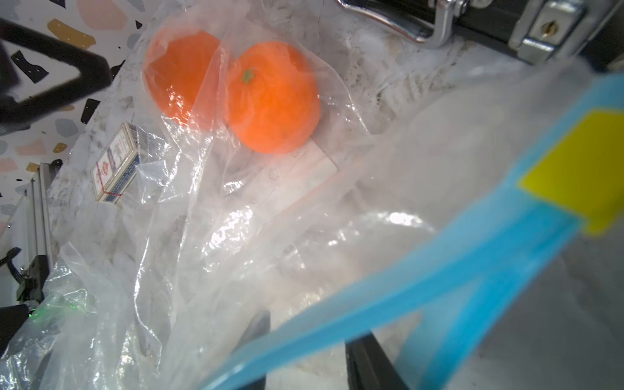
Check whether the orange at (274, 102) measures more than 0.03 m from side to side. yes
